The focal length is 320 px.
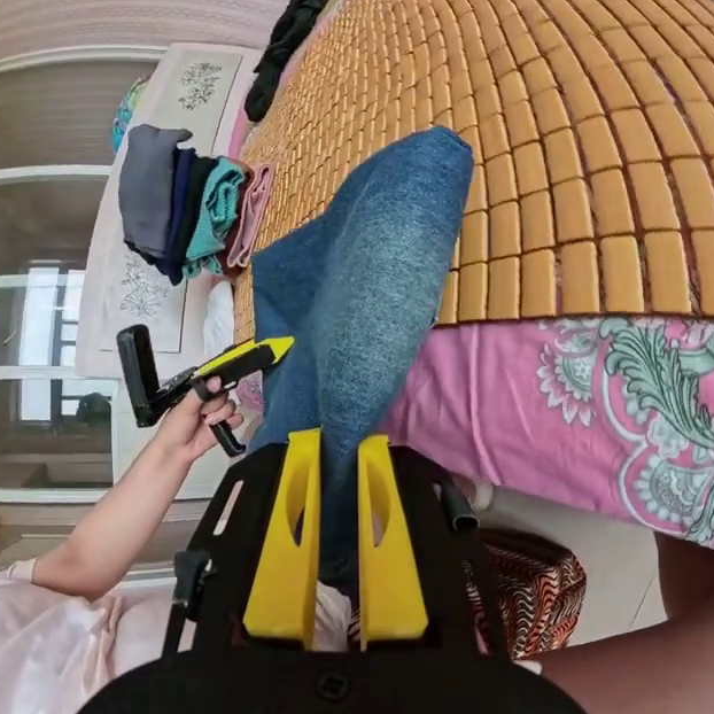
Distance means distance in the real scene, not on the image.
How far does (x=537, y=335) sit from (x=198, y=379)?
0.294 metres

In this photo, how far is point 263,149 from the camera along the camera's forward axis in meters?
0.783

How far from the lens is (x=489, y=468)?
0.192 metres

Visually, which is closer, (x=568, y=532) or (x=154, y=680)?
(x=154, y=680)

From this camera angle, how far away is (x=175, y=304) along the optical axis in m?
1.130

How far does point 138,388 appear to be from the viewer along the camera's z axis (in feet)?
0.976

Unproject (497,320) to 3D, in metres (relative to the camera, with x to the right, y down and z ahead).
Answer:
(0.081, -0.023, 0.179)

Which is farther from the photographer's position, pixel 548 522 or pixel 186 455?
pixel 548 522

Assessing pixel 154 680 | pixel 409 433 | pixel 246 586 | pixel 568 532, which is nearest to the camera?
pixel 154 680

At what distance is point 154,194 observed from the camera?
57.5 cm

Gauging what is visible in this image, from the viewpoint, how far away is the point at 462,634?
0.046m

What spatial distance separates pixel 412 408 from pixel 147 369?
0.278m

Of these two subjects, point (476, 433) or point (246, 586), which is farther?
point (476, 433)

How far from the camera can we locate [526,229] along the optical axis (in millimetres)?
168

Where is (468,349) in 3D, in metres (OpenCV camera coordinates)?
(0.069, -0.006, 0.194)

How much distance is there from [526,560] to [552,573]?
0.052 meters

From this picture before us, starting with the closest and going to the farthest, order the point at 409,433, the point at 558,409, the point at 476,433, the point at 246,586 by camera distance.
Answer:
the point at 246,586, the point at 558,409, the point at 476,433, the point at 409,433

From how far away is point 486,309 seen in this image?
7.35 inches

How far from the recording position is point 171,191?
0.578 m

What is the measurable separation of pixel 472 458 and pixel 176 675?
20.2 cm

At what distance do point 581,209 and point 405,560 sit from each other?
0.181 m

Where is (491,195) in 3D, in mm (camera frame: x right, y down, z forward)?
(86, -107, 191)
